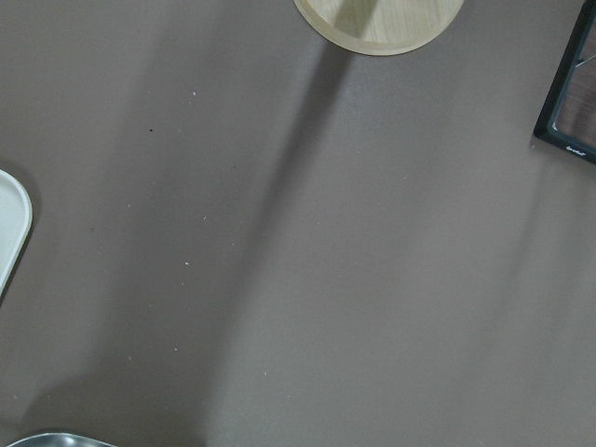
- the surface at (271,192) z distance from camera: 33.3cm
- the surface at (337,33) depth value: 33.9cm
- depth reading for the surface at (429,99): 34.5cm
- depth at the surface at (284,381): 32.7cm
